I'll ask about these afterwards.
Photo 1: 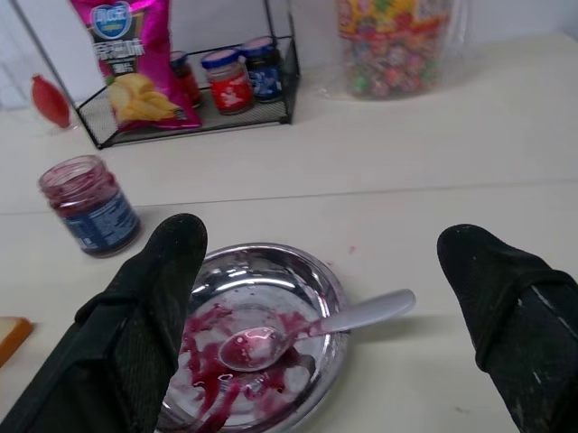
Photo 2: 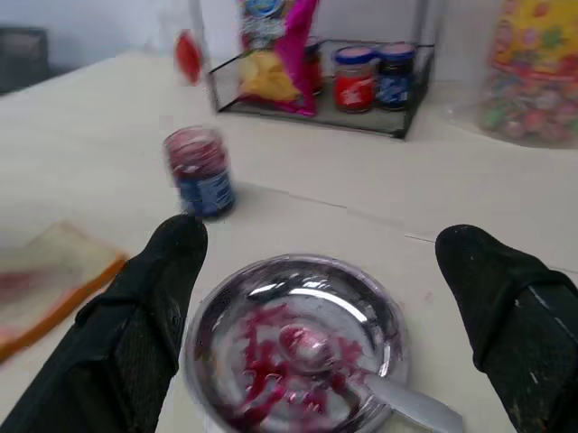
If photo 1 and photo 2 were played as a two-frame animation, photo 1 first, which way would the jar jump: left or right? right
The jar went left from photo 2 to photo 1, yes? yes
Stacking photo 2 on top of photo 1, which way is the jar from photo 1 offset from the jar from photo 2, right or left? left
